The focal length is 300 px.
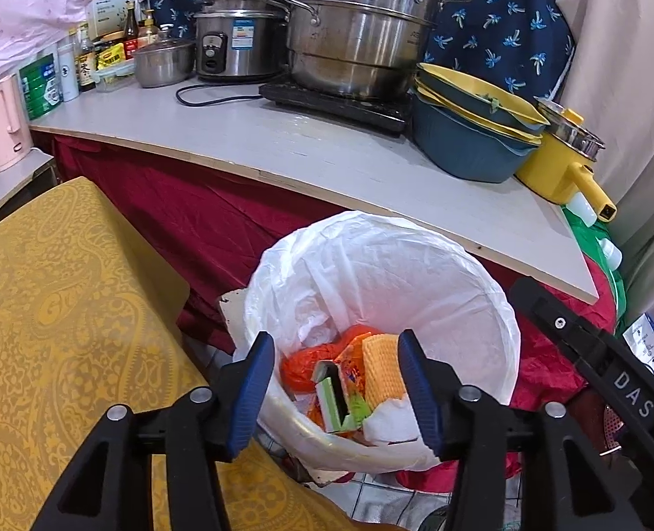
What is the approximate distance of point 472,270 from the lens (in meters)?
0.30

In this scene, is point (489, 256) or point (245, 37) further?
point (245, 37)

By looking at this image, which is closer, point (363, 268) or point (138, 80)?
point (363, 268)

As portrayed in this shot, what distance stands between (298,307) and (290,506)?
21.7 cm

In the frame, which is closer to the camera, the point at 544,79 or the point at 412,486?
the point at 544,79

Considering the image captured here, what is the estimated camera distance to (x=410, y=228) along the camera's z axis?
31.9 cm

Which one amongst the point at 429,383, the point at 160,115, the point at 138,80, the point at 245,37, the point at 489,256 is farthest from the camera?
the point at 138,80

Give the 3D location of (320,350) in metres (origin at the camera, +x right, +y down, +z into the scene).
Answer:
(-0.008, 0.102, 0.350)

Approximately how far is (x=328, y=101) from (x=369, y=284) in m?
0.32

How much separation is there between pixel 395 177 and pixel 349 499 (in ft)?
2.84

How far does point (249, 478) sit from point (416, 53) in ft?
2.04

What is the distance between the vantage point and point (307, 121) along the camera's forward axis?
479mm

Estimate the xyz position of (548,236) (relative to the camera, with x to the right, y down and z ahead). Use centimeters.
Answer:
(33.5, -4.2, 36.4)

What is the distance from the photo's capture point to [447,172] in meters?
0.43

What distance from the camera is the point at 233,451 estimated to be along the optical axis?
0.206ft

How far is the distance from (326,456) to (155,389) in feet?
0.44

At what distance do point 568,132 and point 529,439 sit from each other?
551mm

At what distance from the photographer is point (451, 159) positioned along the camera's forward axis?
1.331ft

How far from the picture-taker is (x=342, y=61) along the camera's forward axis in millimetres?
415

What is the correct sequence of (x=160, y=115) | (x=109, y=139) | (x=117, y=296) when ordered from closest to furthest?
(x=117, y=296) → (x=109, y=139) → (x=160, y=115)

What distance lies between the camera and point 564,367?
502mm

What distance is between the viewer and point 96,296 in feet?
0.76

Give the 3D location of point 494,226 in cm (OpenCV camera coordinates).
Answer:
(21.7, -4.9, 34.7)
